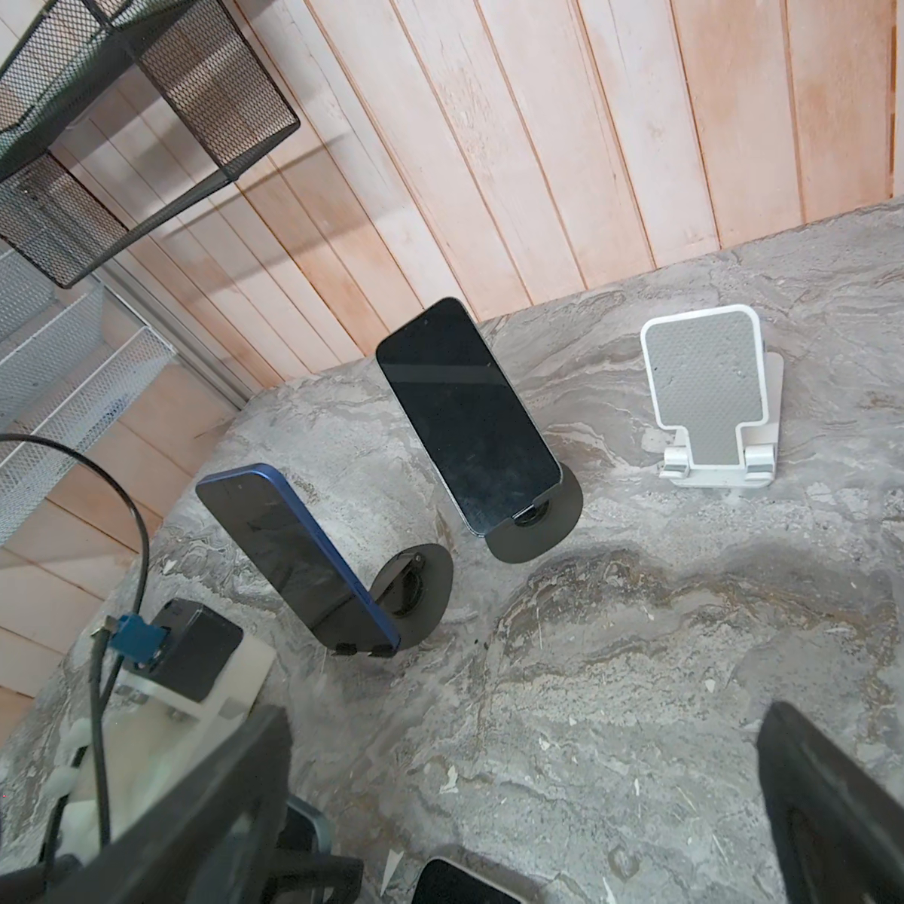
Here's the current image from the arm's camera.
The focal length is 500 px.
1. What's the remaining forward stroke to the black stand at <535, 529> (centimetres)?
24.6 centimetres
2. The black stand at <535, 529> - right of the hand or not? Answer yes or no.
Yes
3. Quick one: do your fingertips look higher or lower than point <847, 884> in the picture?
Higher
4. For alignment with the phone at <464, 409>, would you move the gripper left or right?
Left
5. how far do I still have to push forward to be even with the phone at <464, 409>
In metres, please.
0.248 metres
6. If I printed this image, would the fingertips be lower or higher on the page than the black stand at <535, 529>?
Lower
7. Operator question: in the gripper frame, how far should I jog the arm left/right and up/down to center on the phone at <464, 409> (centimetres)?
Left 3.5 centimetres, then down 4.4 centimetres
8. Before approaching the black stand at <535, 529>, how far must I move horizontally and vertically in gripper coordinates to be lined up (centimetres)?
Right 1.3 centimetres, then down 13.4 centimetres
